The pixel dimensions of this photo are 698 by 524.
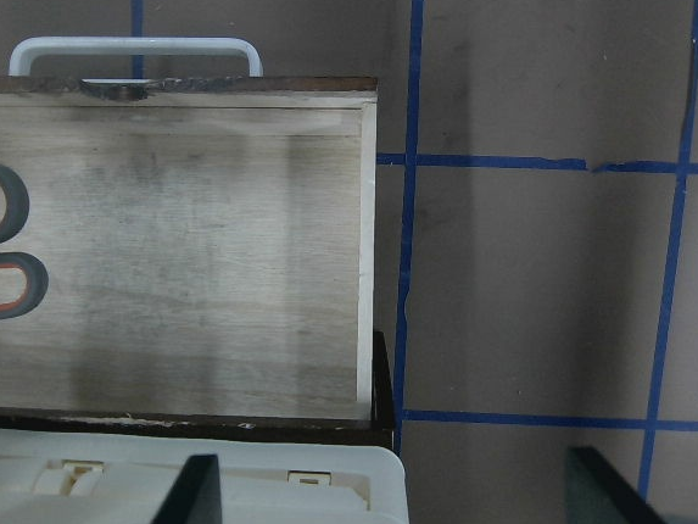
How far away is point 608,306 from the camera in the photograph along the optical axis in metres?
0.51

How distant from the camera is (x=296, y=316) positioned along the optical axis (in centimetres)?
39.7

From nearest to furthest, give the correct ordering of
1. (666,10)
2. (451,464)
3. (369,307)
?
(369,307), (666,10), (451,464)

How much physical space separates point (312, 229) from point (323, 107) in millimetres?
85

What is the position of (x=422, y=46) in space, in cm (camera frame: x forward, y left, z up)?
(47.9, -6.2, 18.3)

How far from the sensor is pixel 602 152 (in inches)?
19.27

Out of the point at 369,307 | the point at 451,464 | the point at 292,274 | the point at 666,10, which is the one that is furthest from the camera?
the point at 451,464

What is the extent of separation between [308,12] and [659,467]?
52.4 cm

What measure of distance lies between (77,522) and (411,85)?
1.295 feet

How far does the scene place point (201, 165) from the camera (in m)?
0.40

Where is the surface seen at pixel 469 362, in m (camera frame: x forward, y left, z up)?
(0.524, -0.111, -0.093)

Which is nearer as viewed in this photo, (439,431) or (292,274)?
(292,274)

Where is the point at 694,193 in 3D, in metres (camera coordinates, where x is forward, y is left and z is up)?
(0.493, -0.301, 0.060)

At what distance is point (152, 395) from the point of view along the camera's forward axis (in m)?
0.40

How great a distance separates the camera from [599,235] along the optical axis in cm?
50.1

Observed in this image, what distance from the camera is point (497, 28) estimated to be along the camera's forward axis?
1.558ft

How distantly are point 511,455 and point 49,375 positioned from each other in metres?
0.40

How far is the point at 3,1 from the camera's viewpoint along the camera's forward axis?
1.583ft

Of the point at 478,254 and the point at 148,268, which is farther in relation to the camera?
the point at 478,254

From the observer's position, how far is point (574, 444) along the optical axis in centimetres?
53.4

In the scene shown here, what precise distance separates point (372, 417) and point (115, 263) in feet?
0.69

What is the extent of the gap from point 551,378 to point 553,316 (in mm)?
59

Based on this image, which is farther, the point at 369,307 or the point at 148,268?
the point at 148,268
